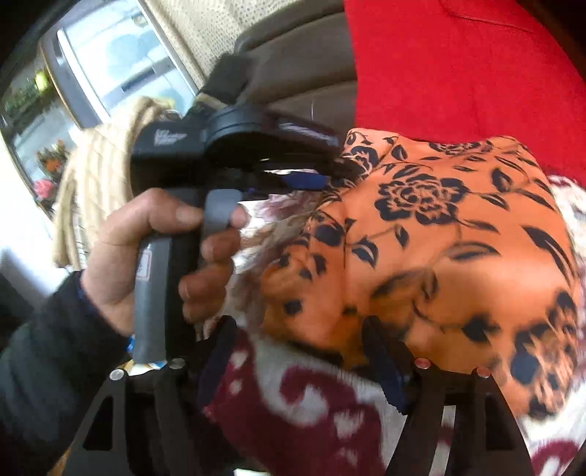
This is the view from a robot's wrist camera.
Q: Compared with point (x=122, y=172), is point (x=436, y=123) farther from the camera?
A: No
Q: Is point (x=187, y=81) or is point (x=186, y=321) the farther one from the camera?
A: point (x=187, y=81)
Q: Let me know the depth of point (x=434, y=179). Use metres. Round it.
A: 0.16
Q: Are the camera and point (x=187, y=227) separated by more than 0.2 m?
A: No
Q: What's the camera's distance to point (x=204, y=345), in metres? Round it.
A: 0.09
